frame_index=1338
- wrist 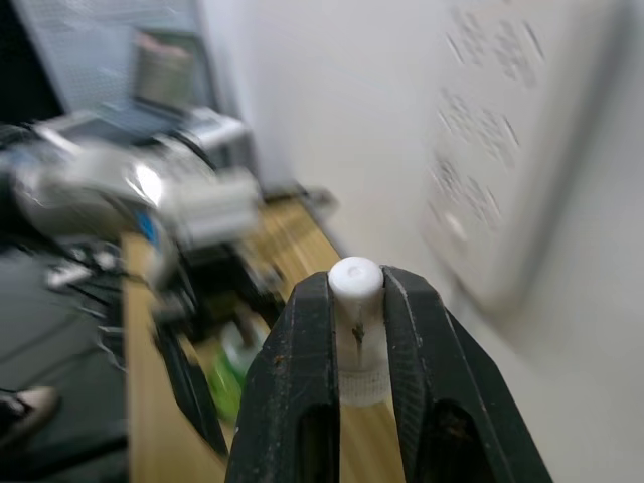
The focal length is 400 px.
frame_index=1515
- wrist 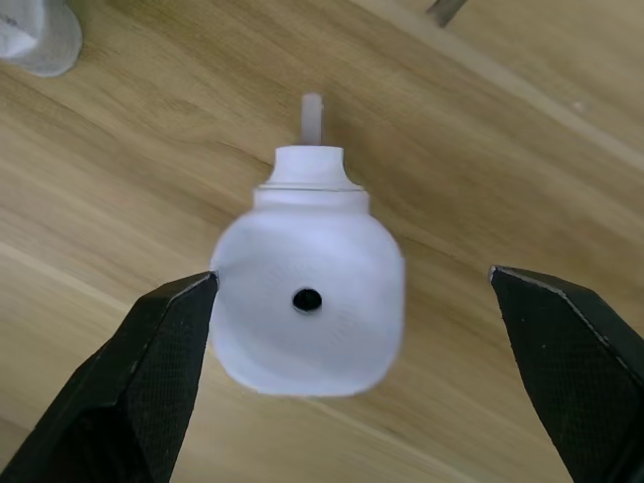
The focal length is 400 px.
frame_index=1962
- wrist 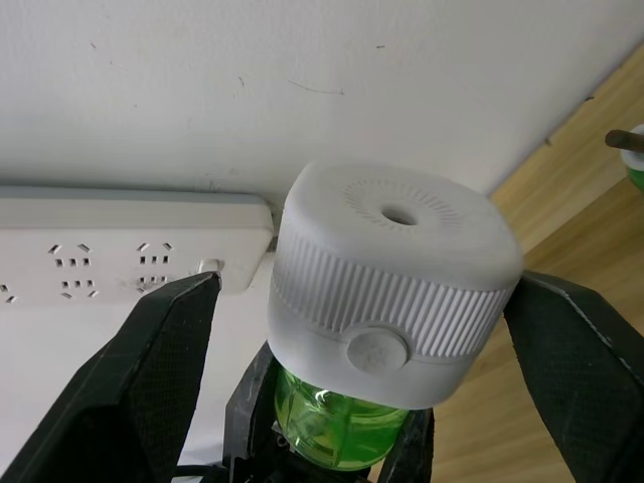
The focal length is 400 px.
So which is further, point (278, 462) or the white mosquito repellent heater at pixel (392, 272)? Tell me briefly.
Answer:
Point (278, 462) is deeper.
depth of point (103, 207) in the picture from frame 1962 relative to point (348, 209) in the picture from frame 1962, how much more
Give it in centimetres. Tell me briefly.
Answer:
Roughly 11.8cm farther from the camera.
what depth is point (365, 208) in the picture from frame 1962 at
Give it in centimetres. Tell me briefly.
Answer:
About 8.9cm from the camera.
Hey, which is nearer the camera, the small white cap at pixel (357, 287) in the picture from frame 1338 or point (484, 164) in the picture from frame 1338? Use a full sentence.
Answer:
It looks like the small white cap at pixel (357, 287) in the picture from frame 1338 is nearer.
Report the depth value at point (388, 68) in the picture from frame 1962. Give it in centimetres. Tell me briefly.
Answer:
It's about 20.4cm away.
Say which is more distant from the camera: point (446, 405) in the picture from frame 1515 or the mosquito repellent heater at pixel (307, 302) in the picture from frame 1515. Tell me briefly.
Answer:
I think point (446, 405) in the picture from frame 1515.
